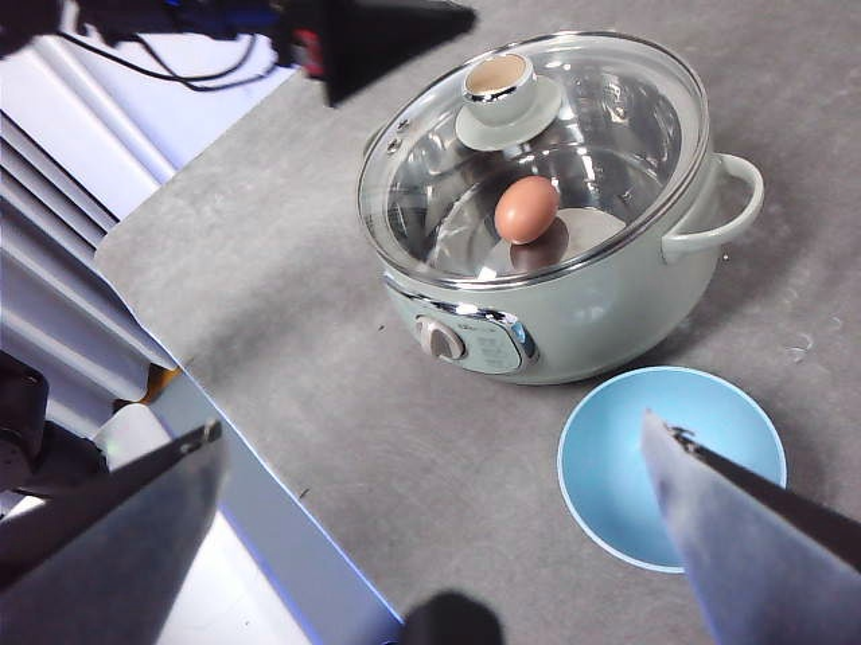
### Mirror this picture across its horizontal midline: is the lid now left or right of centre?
right

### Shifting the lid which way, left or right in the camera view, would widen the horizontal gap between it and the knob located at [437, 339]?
right

